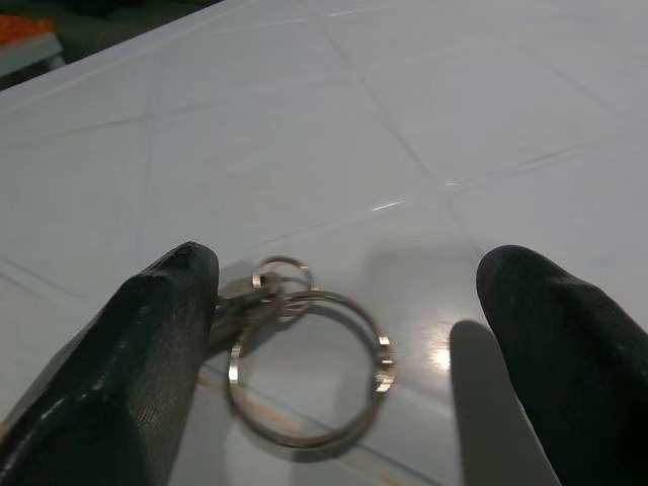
A straight line from the keys at 265,296 to the spot at pixel 204,366 would be 2.5 centimeters long.
A straight line from the spot at pixel 221,200 to the spot at pixel 22,305 would be 7.1 centimeters long.
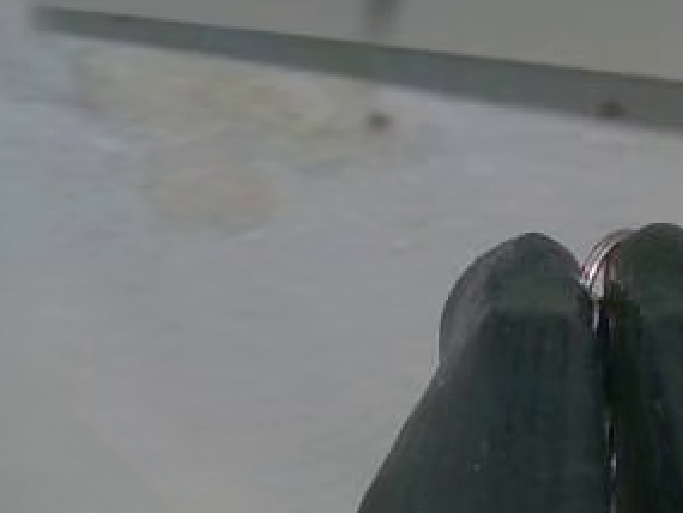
A straight line from the spot at pixel 540,65 to the spot at pixel 221,188 would be 8.8 centimeters long.
A straight line from the spot at pixel 418,152 to the spot at pixel 578,135 would be 3.6 centimeters long.
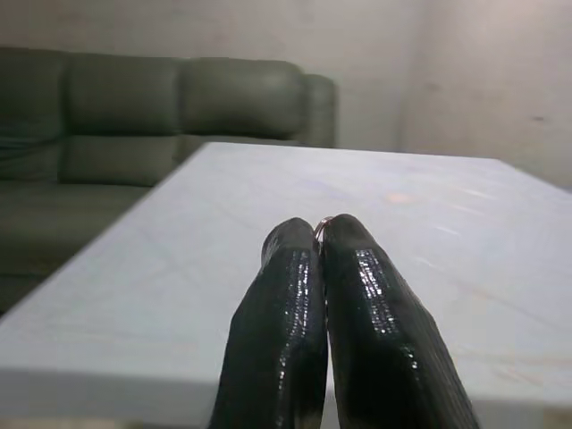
A straight line from the spot at pixel 73,293 to the spot at pixel 98,290 would be 1.9 centimeters long.
A straight line from the spot at pixel 144,223 to the spot at pixel 148,381 would be 24.6 centimeters long.
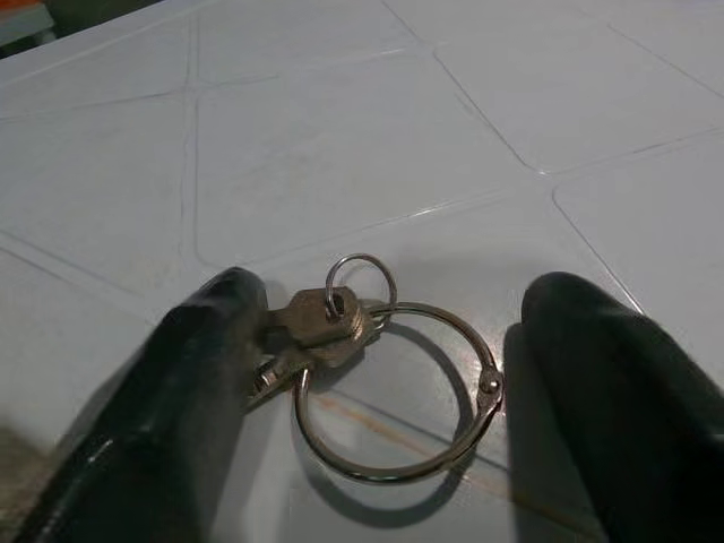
A straight line from the spot at pixel 505,377 to the keys at 322,324 would be 4.2 centimeters long.
A straight line from the spot at pixel 567,104 to the spot at pixel 22,401 would be 20.5 centimeters long.
